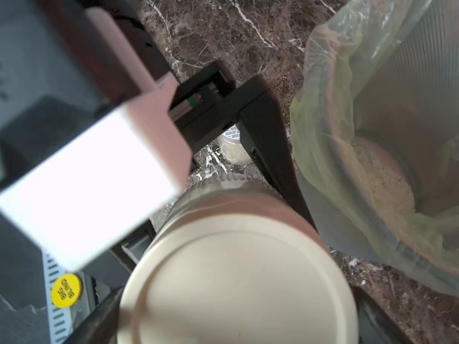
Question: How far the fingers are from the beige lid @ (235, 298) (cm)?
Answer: 1.5 cm

